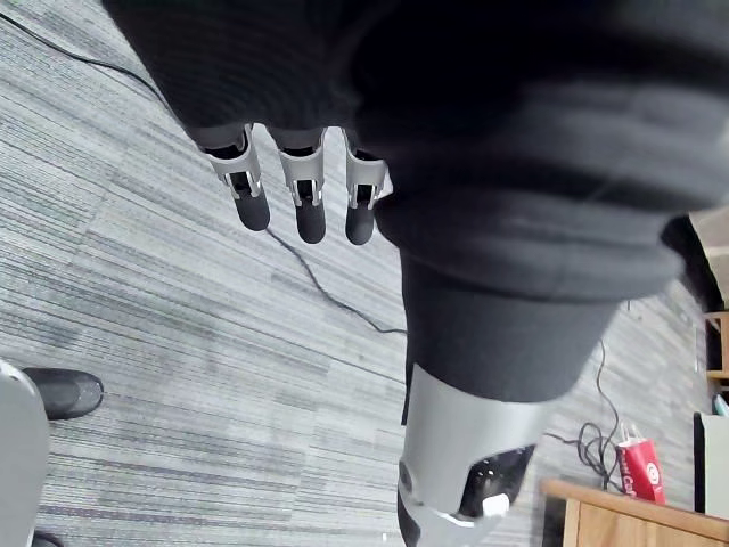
Straight-line distance, the red-and-white pack located at (x=646, y=470) to the point at (x=178, y=348)? Roughly is fine.
1765 mm

is the red-and-white pack located at (x=646, y=470) closer than 2600 mm to the camera
yes

Give me the range from the camera to the point at (x=55, y=480). Roughly is fine.
452 mm

At what distance from the camera does the point at (x=50, y=131) appear? Roughly is fine.
509 mm

what is distance of the point at (x=234, y=437) to the camera
Roughly is fine.
581 mm

